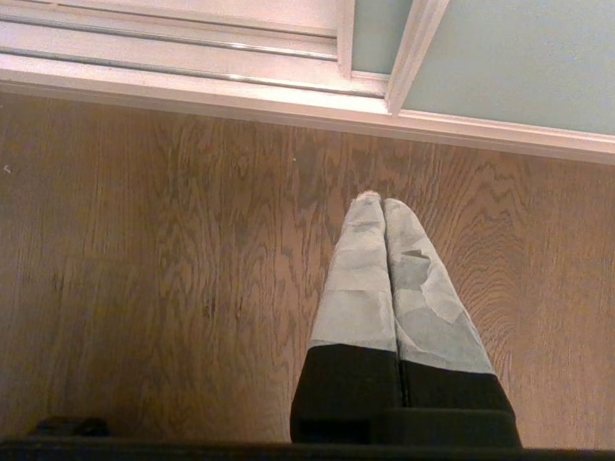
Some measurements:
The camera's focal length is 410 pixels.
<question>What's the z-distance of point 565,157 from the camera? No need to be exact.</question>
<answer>0.57 metres</answer>
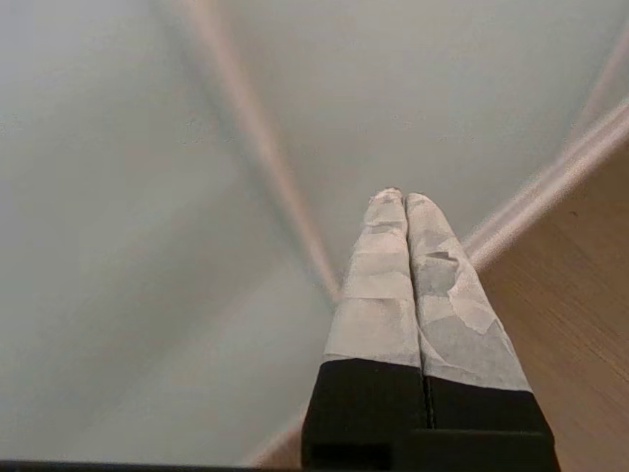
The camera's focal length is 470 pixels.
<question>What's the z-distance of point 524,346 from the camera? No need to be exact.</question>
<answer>0.91 metres</answer>
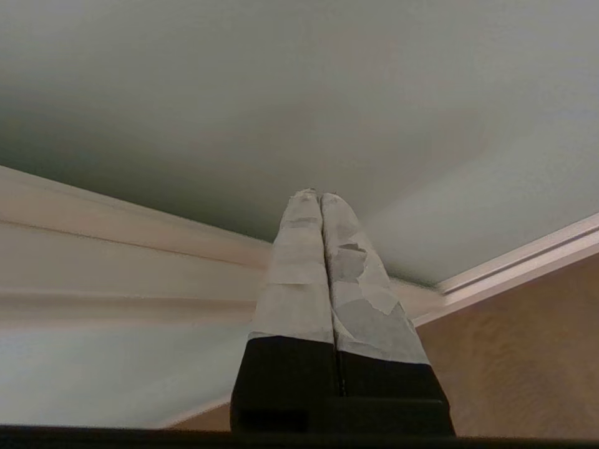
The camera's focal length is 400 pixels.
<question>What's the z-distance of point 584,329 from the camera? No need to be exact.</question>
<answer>0.73 metres</answer>
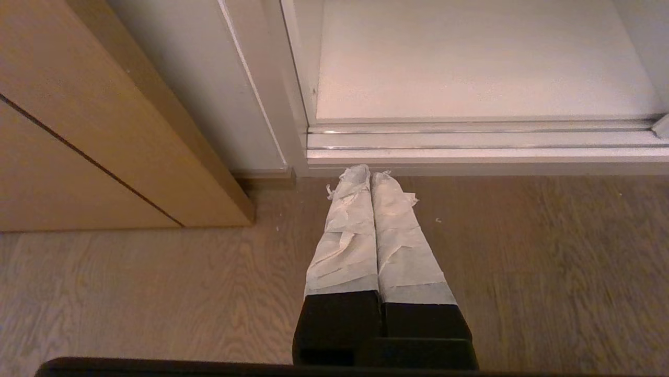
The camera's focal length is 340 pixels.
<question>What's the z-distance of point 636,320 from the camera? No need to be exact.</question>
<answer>0.65 metres</answer>
